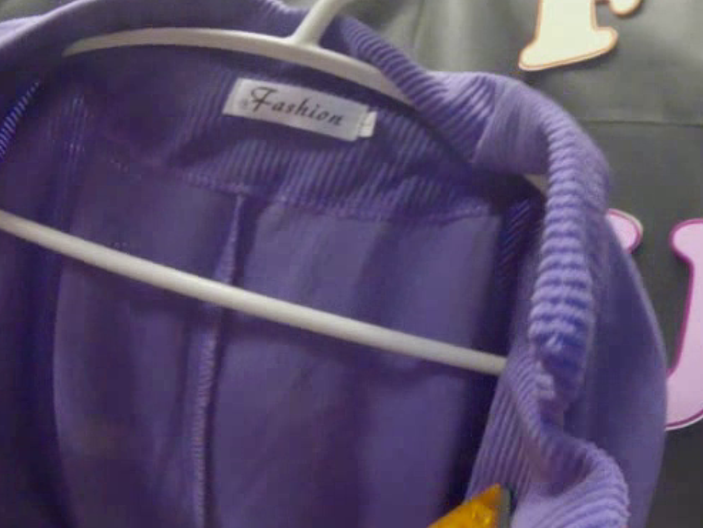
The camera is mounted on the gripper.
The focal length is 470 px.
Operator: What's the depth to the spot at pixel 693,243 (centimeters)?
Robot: It's about 37.6cm away.
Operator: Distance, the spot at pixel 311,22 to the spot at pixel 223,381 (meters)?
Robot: Around 0.147m, point to point.
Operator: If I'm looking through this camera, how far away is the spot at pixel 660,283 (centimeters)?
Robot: It's about 40.6cm away.
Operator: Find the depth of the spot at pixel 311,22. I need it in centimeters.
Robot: About 15.3cm from the camera.
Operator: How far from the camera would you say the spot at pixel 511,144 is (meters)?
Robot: Close to 0.143m.
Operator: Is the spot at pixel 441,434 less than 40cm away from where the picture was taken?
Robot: Yes.
